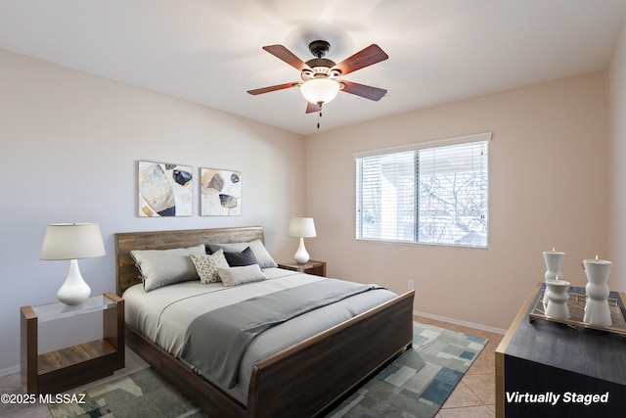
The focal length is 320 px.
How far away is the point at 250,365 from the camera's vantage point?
1.76m

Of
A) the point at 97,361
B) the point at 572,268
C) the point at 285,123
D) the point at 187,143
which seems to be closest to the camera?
the point at 97,361

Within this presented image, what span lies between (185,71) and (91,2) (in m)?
0.99

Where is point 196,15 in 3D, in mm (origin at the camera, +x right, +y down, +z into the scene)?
(-782, -1297, 2123)

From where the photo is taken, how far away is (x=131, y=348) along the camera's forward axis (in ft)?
9.33

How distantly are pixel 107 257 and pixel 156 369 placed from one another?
1304 mm

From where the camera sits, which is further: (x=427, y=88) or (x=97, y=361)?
(x=427, y=88)

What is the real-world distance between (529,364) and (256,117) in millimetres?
4023

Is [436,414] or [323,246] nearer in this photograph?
[436,414]

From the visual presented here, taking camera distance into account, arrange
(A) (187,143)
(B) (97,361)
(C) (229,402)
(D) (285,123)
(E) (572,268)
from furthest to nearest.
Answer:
1. (D) (285,123)
2. (A) (187,143)
3. (E) (572,268)
4. (B) (97,361)
5. (C) (229,402)

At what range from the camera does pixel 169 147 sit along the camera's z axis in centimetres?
358

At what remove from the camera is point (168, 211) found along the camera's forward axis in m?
3.58

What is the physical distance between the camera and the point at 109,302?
2625 mm

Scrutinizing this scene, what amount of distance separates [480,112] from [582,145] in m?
1.00

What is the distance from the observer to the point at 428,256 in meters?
3.98

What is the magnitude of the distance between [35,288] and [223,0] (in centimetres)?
279

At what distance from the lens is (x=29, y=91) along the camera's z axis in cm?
268

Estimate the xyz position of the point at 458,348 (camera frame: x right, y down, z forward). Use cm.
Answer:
(139, 134, 304)

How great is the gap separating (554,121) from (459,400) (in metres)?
2.74

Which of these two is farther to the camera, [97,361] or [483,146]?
[483,146]

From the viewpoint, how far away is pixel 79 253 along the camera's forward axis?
2434 millimetres

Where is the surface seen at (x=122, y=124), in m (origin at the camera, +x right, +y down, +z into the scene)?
(-1.93, -0.85, 3.22)

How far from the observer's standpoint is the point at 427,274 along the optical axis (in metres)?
3.98
